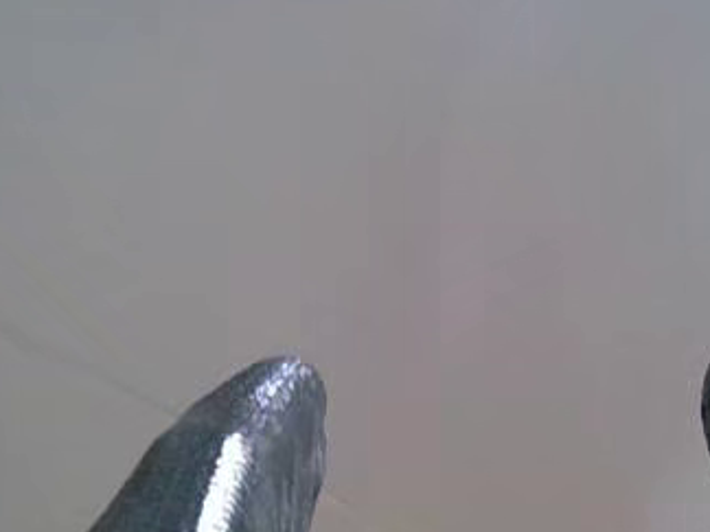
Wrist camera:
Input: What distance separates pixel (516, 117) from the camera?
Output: 9 inches
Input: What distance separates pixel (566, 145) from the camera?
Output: 9 inches
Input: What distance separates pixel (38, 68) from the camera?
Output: 12 inches
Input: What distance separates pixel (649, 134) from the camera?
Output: 9 inches
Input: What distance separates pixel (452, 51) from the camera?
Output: 9 inches
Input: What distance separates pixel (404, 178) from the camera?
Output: 10 inches
